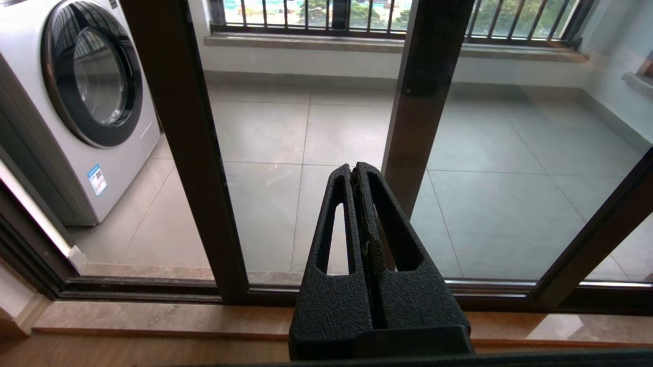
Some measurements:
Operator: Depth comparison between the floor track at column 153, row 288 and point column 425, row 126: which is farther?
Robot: the floor track at column 153, row 288
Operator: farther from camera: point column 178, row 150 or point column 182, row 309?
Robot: point column 182, row 309
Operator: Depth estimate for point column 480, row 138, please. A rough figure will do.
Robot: ~58 cm
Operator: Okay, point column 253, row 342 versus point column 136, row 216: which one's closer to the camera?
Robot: point column 253, row 342
